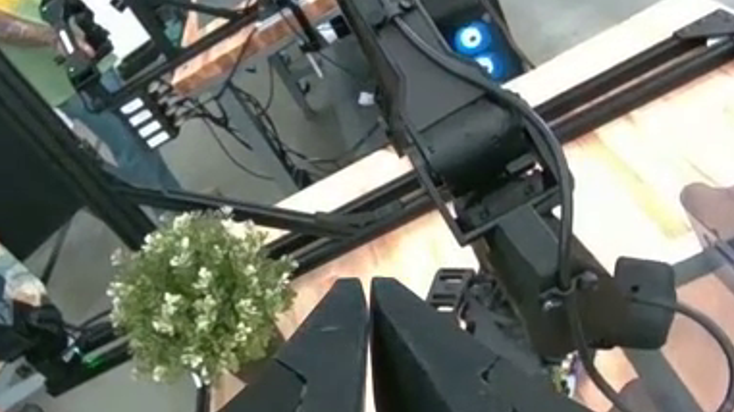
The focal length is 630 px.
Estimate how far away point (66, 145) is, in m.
0.68
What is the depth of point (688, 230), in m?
0.58
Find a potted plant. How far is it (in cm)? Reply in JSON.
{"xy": [199, 293], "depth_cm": 57.9}
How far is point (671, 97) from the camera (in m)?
0.71
